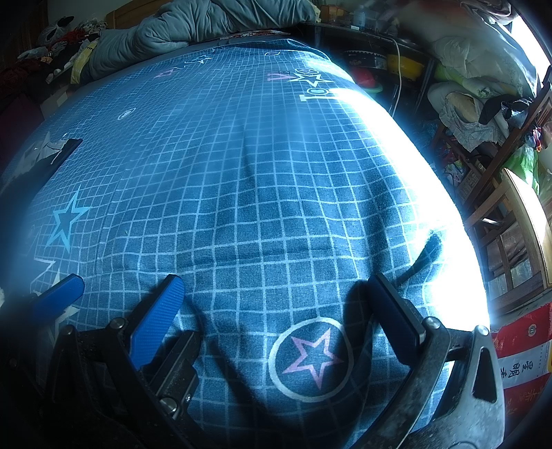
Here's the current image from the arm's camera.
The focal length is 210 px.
How far off is point (x=226, y=141) from whoever took this picture (millimetres)?

149

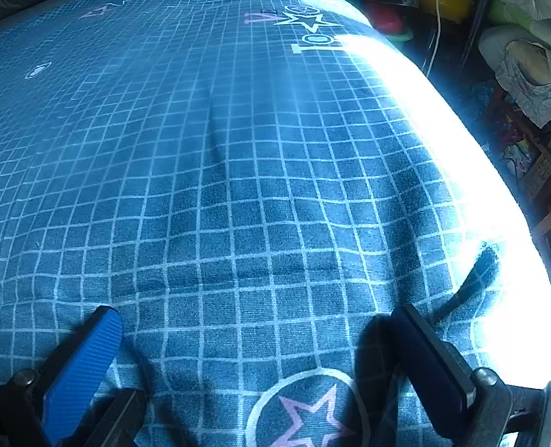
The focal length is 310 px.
How far off is point (x=59, y=160) from whoever took this picture (millimetres)?

132

